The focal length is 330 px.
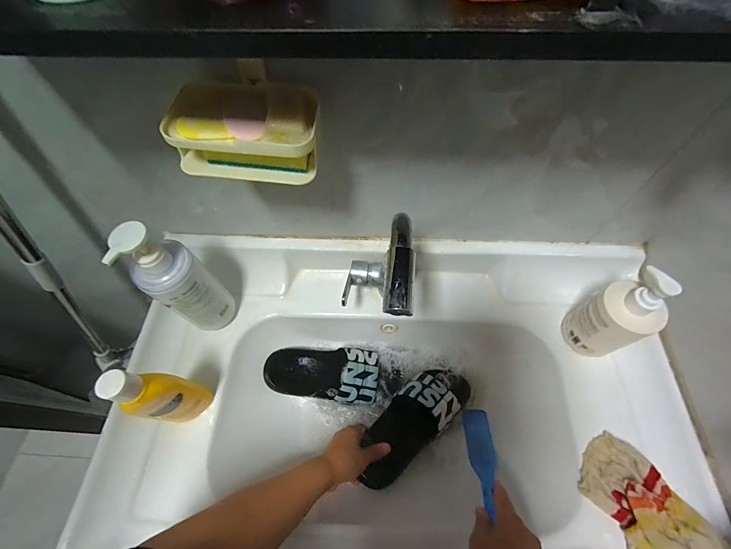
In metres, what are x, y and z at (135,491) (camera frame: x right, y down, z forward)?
(-0.324, 0.306, 0.466)

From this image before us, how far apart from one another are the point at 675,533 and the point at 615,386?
177 millimetres

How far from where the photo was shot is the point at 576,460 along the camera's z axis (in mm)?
468

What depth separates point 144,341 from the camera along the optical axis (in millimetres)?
534

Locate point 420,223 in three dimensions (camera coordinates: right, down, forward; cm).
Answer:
(8.9, -8.2, 53.3)

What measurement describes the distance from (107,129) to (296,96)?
0.849 feet

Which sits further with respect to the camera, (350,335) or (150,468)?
(350,335)

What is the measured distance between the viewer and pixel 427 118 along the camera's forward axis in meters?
0.385

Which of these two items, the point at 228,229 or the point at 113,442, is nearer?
the point at 113,442

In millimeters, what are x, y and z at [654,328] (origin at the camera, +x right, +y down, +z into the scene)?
(373, 70, 426)

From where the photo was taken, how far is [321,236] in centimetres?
57.2

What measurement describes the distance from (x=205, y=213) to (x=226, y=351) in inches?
9.16

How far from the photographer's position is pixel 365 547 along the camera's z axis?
42.6 cm

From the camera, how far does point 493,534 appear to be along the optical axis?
34.9cm

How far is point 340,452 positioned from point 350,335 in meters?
0.238

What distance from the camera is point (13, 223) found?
1.512 ft

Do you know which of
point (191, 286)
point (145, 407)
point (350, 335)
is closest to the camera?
point (145, 407)

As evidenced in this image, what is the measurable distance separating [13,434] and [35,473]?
400mm

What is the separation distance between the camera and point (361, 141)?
1.320 ft

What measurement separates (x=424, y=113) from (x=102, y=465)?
62.5 centimetres

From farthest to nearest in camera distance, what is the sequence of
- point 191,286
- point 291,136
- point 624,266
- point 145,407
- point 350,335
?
point 350,335, point 624,266, point 191,286, point 145,407, point 291,136

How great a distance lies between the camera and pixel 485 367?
23.77 inches

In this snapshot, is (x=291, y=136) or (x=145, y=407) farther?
(x=145, y=407)
